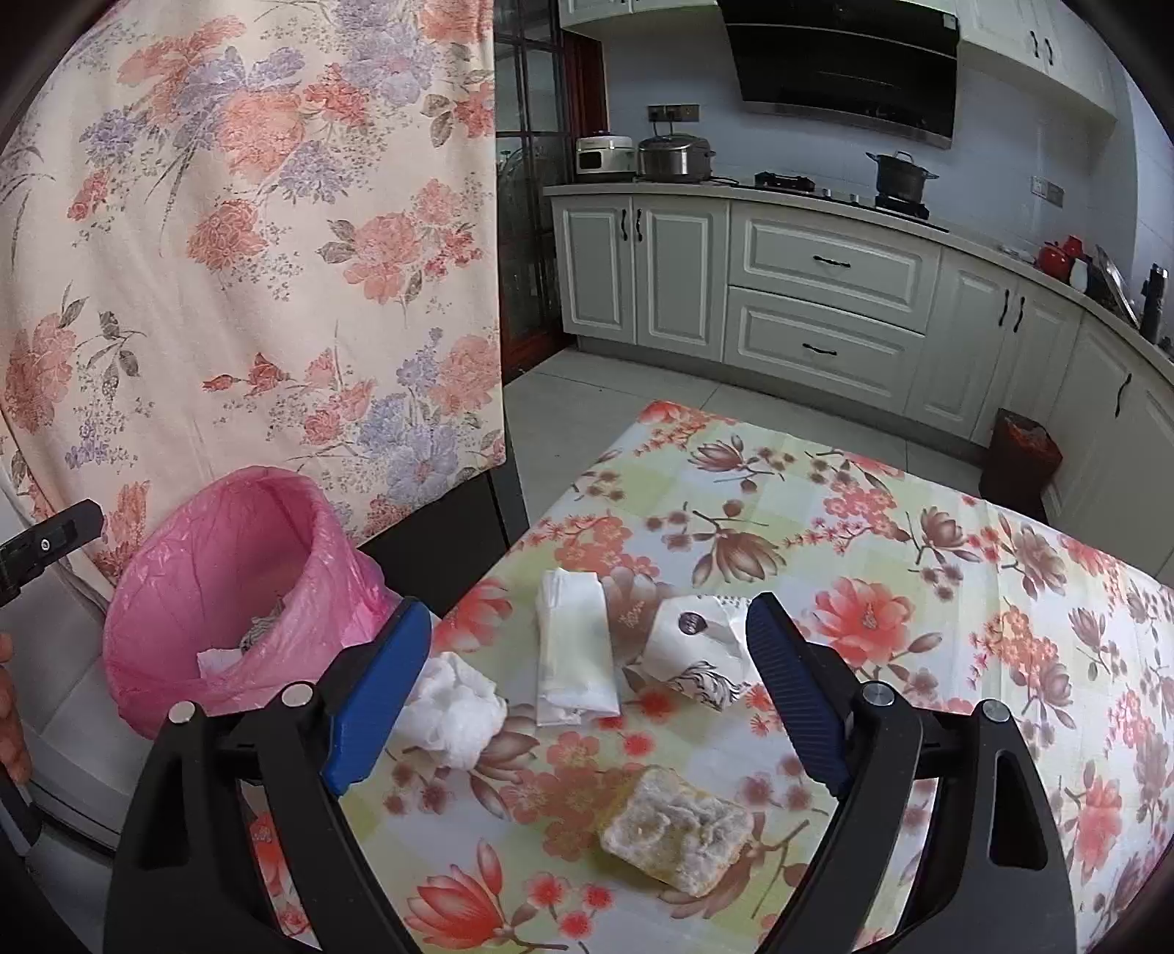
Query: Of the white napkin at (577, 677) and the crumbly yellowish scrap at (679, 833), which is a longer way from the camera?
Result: The white napkin
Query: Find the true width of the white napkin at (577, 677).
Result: Approx. 4.0 centimetres
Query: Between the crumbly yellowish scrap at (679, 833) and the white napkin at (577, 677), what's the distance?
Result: Approx. 10.2 centimetres
